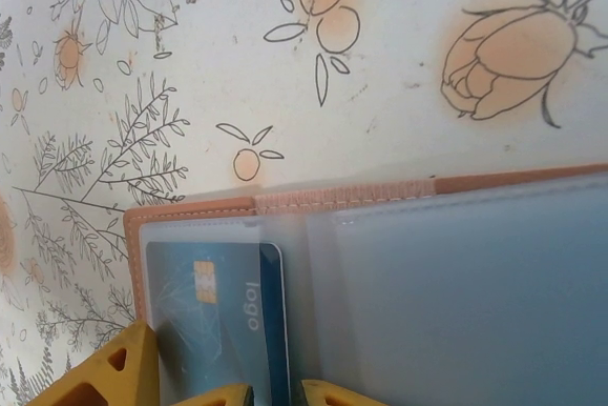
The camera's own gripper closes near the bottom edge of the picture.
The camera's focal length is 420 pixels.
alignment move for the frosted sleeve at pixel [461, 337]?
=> Depth aside, aligning with the frosted sleeve at pixel [461, 337] needs a move of 35 mm to the right and 24 mm up.
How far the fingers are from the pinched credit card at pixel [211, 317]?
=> The gap between the jaw tips and the pinched credit card at pixel [211, 317] is about 29 mm.
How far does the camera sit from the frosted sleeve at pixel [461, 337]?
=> Along the camera's viewing axis, the frosted sleeve at pixel [461, 337] is 77 mm out.
